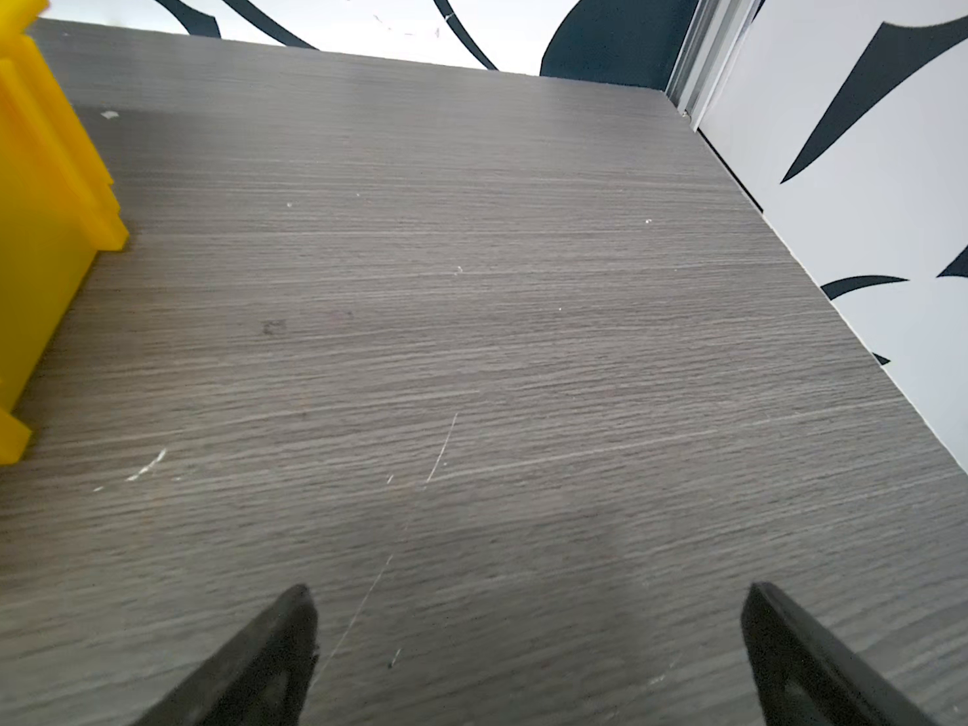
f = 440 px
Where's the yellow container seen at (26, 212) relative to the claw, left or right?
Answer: My answer: left.
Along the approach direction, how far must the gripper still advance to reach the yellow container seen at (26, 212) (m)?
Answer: It's 0.090m.
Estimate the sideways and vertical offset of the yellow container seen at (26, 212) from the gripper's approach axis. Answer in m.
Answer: It's 0.166m to the left and 0.062m up in the gripper's frame.
